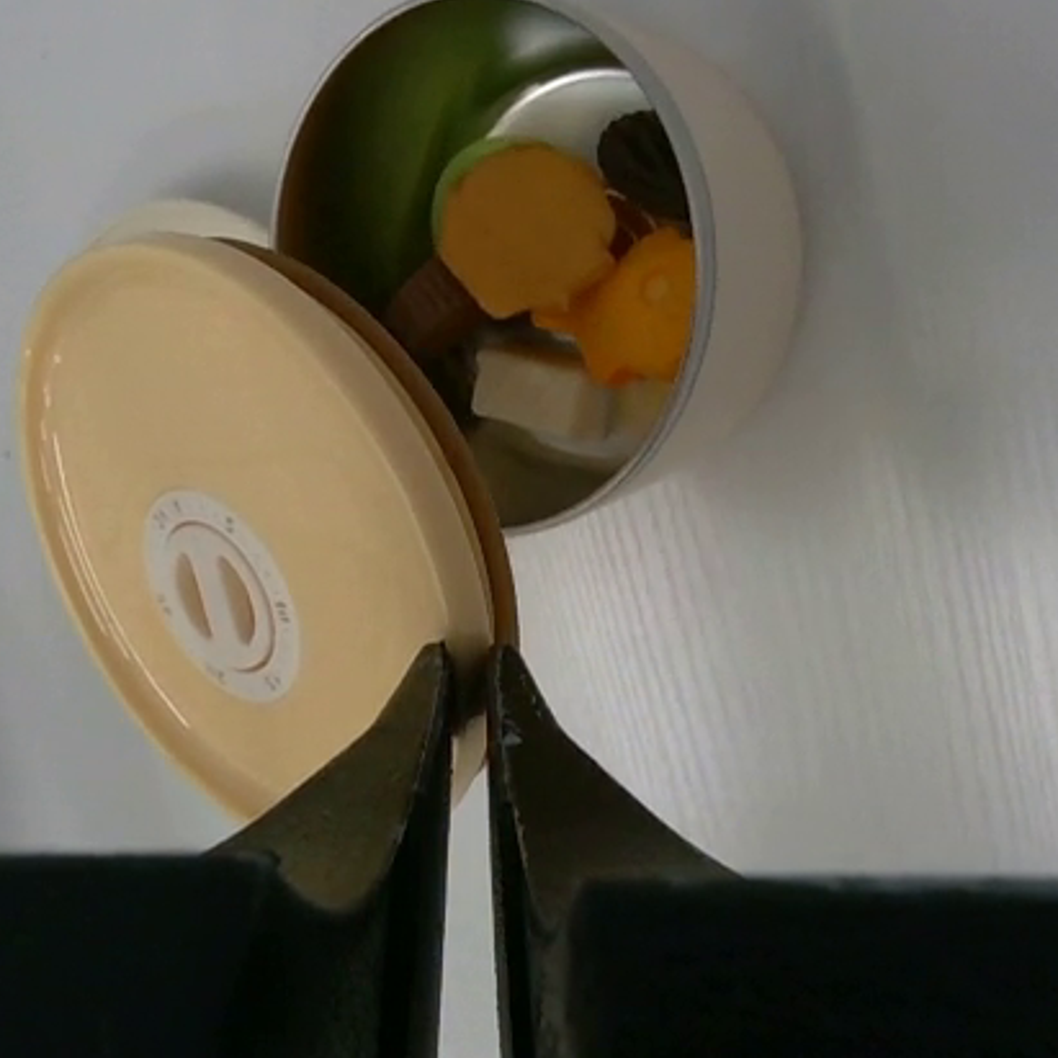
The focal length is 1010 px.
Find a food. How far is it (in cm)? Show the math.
Position in the image: (526, 235)
Endpoints: (463, 281), (596, 172)
Apparent span = sqrt((596 - 463)**2 + (281 - 172)**2) = 172 px
True span ~ 4.1 cm
Distance = focal length * true span / apparent span = 1010 * 4.1 / 172 = 24.1 cm
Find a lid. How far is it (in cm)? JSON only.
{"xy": [263, 505], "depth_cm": 16.0}
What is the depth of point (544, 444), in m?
0.272
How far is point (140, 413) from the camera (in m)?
0.168
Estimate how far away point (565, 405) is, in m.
0.261
